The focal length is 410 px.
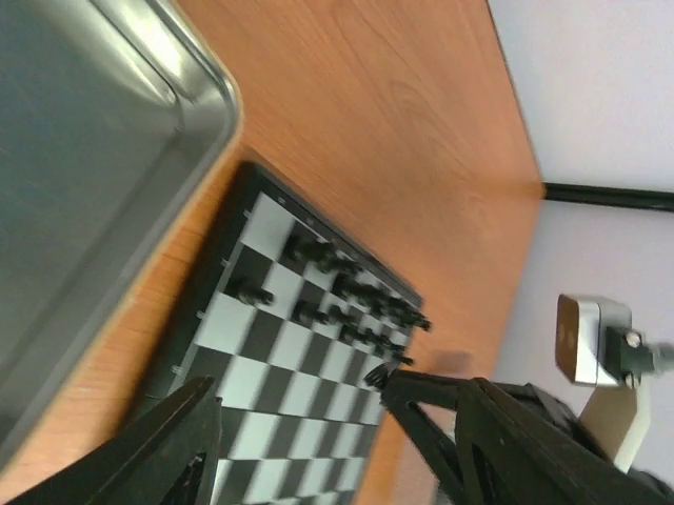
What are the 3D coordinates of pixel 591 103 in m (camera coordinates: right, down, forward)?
(0.395, -0.230, 0.625)

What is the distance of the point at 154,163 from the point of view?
20.7 centimetres

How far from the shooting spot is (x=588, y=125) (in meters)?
0.67

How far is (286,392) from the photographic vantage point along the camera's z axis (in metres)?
0.30

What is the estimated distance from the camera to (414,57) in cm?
38.1

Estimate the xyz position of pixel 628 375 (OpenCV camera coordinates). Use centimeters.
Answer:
(13.2, 5.4, 18.2)

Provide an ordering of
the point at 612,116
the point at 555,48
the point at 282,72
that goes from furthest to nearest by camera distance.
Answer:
the point at 612,116
the point at 555,48
the point at 282,72

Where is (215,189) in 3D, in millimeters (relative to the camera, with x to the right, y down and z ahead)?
(-69, -37, 241)

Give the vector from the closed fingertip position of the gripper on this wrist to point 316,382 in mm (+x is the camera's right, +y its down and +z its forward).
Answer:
(-15, 66, 228)

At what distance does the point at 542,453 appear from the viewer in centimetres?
6.0

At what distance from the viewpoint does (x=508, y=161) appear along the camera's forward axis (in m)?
0.64

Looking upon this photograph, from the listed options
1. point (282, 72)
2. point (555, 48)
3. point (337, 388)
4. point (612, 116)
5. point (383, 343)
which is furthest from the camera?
point (612, 116)

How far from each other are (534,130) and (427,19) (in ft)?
1.47

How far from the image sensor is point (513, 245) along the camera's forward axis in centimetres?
74.0

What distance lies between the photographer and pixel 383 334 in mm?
395

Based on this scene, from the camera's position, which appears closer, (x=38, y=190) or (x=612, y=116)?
(x=38, y=190)

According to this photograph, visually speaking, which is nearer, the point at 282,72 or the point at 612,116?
the point at 282,72

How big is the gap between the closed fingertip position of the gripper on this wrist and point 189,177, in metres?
0.12

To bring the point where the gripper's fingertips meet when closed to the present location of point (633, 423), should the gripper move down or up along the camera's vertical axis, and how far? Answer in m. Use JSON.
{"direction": "down", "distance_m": 0.041}

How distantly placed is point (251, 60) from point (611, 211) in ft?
2.78

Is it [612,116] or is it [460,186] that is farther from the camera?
[612,116]

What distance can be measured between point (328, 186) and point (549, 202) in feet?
2.48

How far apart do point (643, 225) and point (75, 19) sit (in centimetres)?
94.3

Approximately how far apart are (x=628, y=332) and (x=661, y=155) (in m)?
0.67

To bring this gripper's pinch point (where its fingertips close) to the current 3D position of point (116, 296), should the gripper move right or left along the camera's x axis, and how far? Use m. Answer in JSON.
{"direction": "left", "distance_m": 0.084}

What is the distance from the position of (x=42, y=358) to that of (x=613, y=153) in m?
0.85

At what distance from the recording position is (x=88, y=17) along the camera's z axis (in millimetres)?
174
